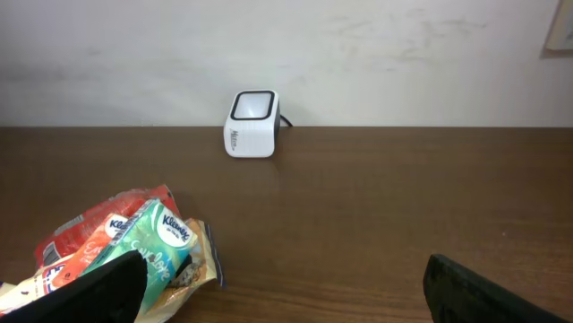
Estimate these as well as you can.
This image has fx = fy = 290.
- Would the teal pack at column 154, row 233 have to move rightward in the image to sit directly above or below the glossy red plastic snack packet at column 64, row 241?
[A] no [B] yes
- A
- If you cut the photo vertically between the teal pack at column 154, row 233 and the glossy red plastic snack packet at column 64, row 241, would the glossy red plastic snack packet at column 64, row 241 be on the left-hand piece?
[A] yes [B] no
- A
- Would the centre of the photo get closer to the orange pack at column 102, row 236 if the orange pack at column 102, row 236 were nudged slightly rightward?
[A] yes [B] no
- A
